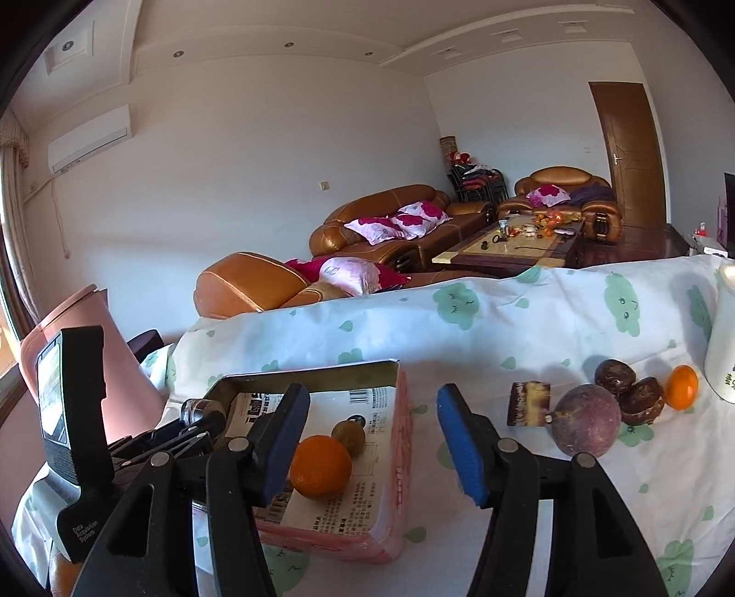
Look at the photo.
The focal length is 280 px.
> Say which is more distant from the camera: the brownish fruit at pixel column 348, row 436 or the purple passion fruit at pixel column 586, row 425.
brownish fruit
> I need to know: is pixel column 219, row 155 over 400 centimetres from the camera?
Nope
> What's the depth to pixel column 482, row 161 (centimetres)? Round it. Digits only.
366
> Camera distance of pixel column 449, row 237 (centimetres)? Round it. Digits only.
252
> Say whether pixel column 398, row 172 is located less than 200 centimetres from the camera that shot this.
Nope
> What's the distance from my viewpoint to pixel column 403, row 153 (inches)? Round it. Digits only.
132
